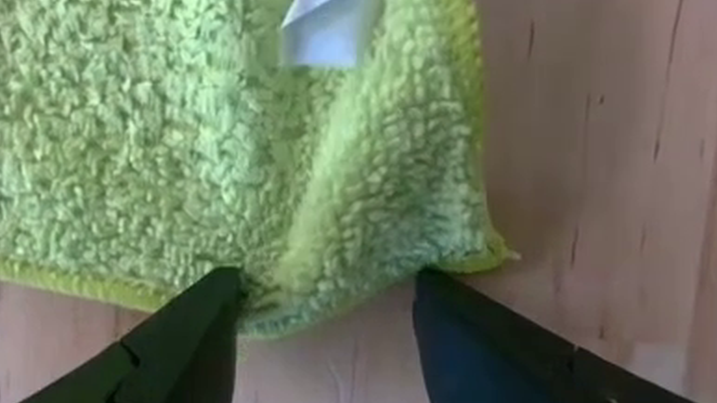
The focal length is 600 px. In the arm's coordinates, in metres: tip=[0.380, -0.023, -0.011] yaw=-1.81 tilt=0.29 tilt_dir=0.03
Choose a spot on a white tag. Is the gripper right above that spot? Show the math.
White tag: pixel (329, 25)
Where the gripper would land: (339, 300)
Offset right in the image ≈ -0.002 m
Offset up in the image ≈ 0.047 m
Image right, in the arm's axes = (cos(yaw), sin(yaw)) = (cos(-1.81), sin(-1.81)) = (-0.237, -0.972)
Image up, in the arm's axes = (-sin(yaw), cos(yaw)) = (0.972, -0.237)
Move = offset right * image right + offset up * image up = -0.002 * (-0.237, -0.972) + 0.047 * (0.972, -0.237) = (0.046, -0.009) m
Goal = tip + move = (0.380, -0.023) + (0.046, -0.009) = (0.426, -0.032) m
Distance to move = sqrt(0.046^2 + (-0.009)^2) = 0.047 m
Lined up (within 0.02 m)? 0.047 >= 0.02, so no
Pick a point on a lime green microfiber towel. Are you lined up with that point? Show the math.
Lime green microfiber towel: pixel (0, 103)
Where the gripper would land: (339, 300)
Offset right in the image ≈ -0.059 m
Offset up in the image ≈ 0.035 m
Image right, in the arm's axes = (cos(yaw), sin(yaw)) = (cos(-1.81), sin(-1.81)) = (-0.237, -0.972)
Image up, in the arm's axes = (-sin(yaw), cos(yaw)) = (0.972, -0.237)
Move = offset right * image right + offset up * image up = -0.059 * (-0.237, -0.972) + 0.035 * (0.972, -0.237) = (0.048, 0.049) m
Goal = tip + move = (0.380, -0.023) + (0.048, 0.049) = (0.428, 0.026) m
Distance to move = sqrt(0.048^2 + 0.049^2) = 0.069 m
Lined up (within 0.02 m)? 0.069 >= 0.02, so no
